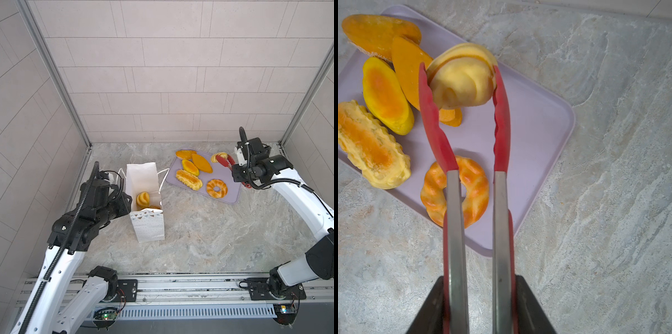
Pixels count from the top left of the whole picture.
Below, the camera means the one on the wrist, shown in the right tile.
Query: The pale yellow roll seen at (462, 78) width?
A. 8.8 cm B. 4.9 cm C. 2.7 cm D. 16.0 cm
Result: B
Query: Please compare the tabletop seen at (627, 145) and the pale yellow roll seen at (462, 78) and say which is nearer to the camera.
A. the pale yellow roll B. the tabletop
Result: A
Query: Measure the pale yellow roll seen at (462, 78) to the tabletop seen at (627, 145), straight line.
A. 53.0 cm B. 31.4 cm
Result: B
